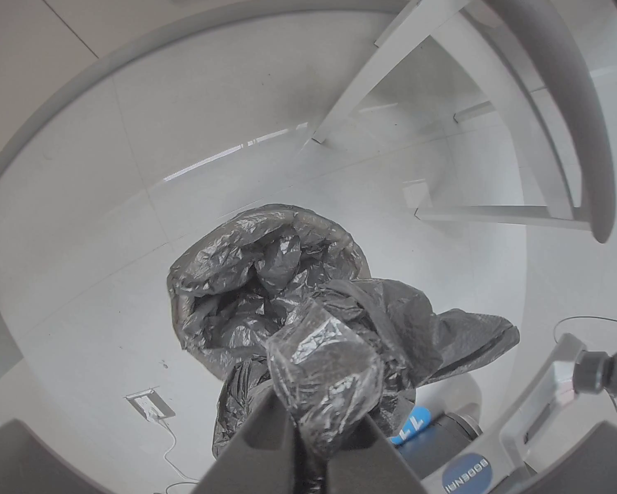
Operator: Depth estimate for pixel [139, 333], please.
Robot: 411 mm
Operator: Find the depth of pixel [352, 122].
Robot: 475 mm
Operator: How far from the camera would you say pixel [152, 334] is?
Robot: 420 mm
Operator: how far away is pixel [430, 187] from the camera in this shot
Robot: 552 mm
